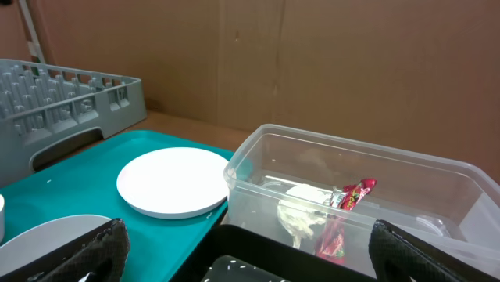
Input: Relative to my fingertips, how far to the side is the teal plastic tray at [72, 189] in inches? Tell me briefly.
Output: Close to 10.8 inches left.
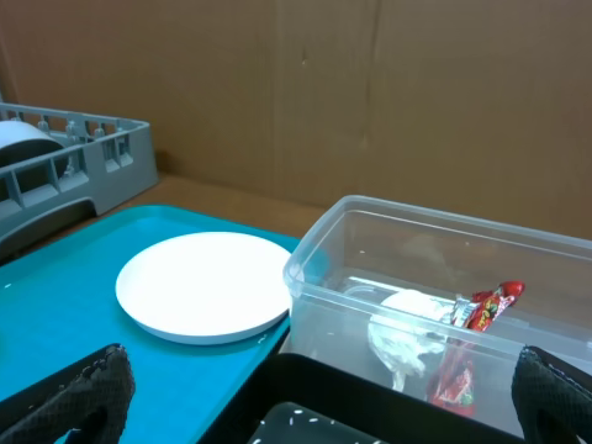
Input: Relative to my fingertips, how far to the side is the teal plastic tray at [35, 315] in inches? Tell me briefly.
Output: Close to 10.6 inches left.
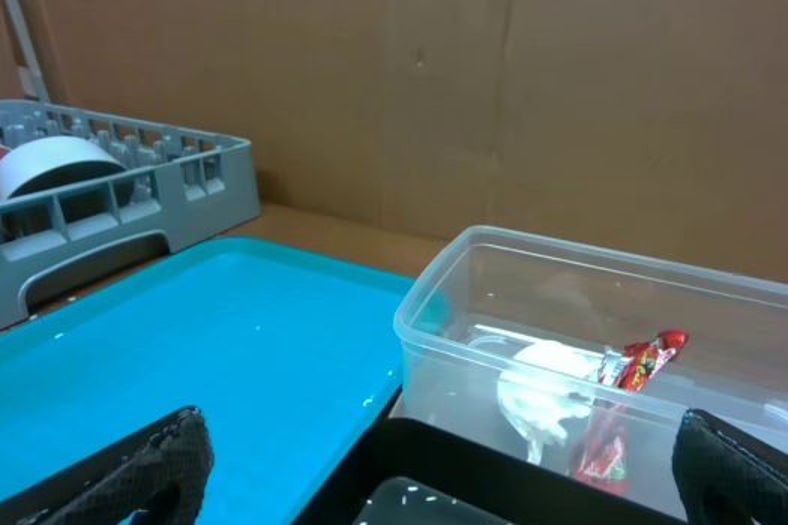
Input: Relative to my fingertips, how far to the side is the teal plastic tray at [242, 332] in inches? Tell me briefly.
Output: Close to 7.0 inches left.
